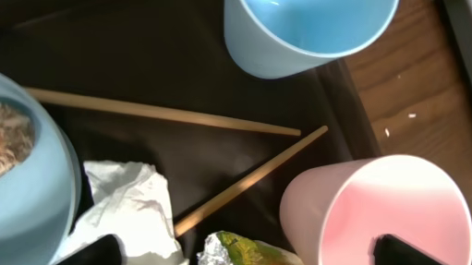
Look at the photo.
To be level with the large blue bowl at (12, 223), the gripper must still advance 0.057 metres.
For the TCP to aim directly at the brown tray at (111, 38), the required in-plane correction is 0.085 metres left and 0.050 metres up.
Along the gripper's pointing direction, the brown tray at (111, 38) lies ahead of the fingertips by 0.122 metres.
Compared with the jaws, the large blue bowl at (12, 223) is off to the left.
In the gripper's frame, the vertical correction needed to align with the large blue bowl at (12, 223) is 0.040 metres down.
